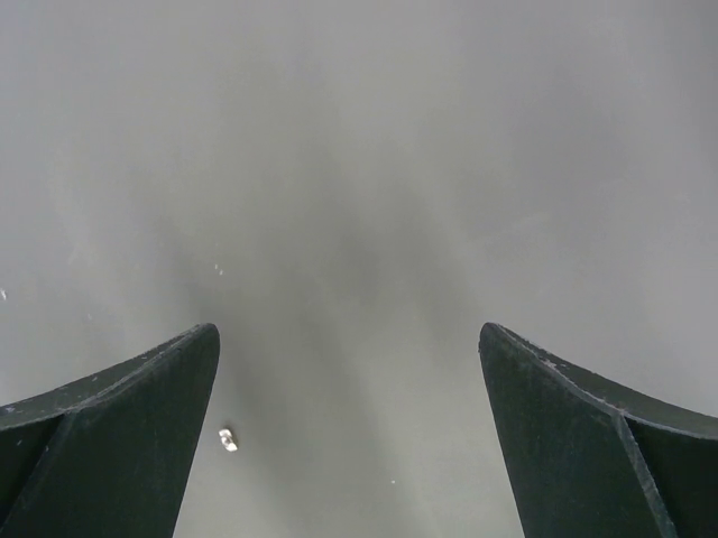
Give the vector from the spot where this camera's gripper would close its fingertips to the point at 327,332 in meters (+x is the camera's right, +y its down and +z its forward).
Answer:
(-0.017, 0.018, 0.136)

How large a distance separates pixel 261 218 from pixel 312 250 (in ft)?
0.134

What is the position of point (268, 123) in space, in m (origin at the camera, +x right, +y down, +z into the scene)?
(-0.059, -0.097, 0.286)

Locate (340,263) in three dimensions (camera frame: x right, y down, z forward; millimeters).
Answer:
(-12, -6, 281)

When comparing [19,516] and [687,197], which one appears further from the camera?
[687,197]

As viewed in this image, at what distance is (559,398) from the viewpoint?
0.301ft

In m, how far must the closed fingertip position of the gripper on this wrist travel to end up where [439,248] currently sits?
0.135

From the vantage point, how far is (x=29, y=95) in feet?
1.055

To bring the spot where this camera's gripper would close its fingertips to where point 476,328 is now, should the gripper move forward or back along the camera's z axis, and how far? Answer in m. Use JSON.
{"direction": "forward", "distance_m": 0.117}

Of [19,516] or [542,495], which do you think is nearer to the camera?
[19,516]

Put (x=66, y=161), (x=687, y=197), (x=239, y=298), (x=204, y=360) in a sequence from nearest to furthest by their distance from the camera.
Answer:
(x=204, y=360) → (x=687, y=197) → (x=239, y=298) → (x=66, y=161)

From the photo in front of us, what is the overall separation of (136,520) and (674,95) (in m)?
0.304

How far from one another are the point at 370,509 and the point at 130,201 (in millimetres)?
267

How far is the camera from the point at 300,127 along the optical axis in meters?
0.282

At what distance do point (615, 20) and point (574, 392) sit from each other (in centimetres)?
24.7

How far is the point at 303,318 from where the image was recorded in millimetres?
287

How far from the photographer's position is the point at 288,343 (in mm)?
290

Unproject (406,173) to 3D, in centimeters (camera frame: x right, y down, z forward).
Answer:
(2.9, -6.1, 26.9)

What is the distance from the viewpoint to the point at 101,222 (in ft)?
1.032

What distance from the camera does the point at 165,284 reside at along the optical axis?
0.307 meters

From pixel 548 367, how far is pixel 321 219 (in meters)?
0.201

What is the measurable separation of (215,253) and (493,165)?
0.615 feet

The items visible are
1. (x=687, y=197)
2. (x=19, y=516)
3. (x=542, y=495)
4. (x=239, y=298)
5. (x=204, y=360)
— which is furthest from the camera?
(x=239, y=298)

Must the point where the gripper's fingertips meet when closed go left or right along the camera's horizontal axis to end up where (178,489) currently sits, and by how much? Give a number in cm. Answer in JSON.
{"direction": "left", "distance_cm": 4.4}

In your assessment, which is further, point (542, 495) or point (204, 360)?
point (204, 360)

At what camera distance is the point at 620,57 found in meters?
0.242

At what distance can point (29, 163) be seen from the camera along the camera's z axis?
0.324 metres
